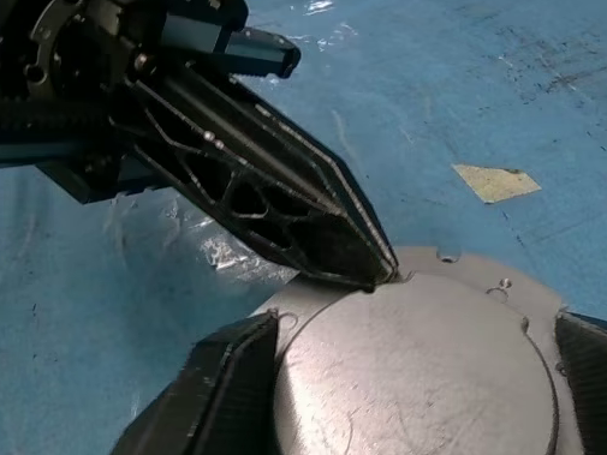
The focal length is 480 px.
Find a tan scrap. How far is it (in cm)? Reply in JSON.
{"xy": [494, 183], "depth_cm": 19.1}
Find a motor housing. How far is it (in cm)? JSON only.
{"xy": [489, 292], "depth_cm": 11.1}
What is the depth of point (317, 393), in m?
0.090
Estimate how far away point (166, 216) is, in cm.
19.9
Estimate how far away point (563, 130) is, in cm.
20.6
